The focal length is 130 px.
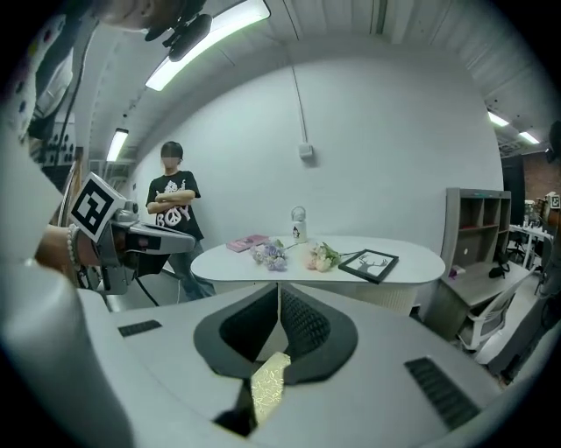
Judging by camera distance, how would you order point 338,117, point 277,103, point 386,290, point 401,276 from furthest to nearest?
point 277,103, point 338,117, point 386,290, point 401,276

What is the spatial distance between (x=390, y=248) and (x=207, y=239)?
4.854ft

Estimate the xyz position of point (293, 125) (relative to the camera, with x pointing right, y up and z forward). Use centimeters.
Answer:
(8.0, 68.3, 81.9)

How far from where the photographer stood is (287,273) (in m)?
0.46

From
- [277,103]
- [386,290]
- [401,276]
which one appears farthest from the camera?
[277,103]

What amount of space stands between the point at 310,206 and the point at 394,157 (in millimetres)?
643

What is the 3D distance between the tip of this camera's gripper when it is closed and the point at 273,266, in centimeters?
39.0

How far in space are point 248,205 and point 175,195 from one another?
1.918 feet

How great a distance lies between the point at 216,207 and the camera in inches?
45.26

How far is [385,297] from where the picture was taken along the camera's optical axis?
38.2 cm

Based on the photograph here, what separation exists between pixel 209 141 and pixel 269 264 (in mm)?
1303

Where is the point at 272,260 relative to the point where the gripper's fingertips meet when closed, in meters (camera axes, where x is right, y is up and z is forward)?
(-0.030, -0.093, 0.381)

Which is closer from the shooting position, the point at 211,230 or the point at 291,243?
the point at 291,243

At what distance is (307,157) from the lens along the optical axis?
0.83 meters

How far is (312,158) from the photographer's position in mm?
818

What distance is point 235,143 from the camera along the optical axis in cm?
99.0

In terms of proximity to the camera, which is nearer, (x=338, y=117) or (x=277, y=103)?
(x=338, y=117)

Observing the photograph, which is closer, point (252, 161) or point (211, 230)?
point (252, 161)

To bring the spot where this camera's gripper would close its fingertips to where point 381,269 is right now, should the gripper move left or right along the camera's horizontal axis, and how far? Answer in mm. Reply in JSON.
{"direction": "right", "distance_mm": 334}

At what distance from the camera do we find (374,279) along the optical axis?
1.061 feet

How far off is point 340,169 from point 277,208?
50.4cm

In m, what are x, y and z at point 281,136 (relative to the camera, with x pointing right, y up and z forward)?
(-0.001, 0.617, 0.858)

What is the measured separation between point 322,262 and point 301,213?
36.7 cm

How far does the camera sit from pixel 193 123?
1133 millimetres

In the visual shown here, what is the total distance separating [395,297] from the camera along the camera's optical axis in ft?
1.18

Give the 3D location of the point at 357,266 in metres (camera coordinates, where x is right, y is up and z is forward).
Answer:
(0.262, -0.157, 0.414)

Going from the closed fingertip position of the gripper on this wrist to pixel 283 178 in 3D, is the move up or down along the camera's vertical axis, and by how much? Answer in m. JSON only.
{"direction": "up", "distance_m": 0.360}
